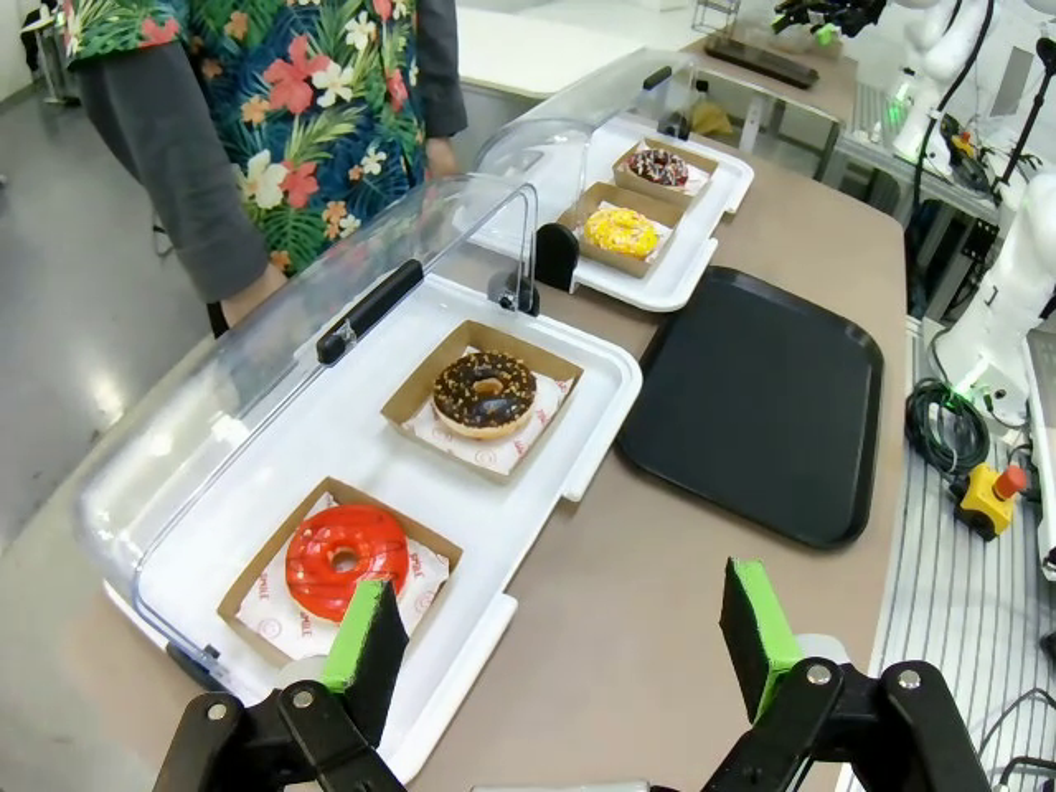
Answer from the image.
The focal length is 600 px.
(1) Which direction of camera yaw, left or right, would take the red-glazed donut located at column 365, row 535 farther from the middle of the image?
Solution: Right.
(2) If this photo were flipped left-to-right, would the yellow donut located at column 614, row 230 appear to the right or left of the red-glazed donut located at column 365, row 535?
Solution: Left.
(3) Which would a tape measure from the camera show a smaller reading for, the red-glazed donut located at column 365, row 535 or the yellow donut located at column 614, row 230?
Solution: The red-glazed donut.
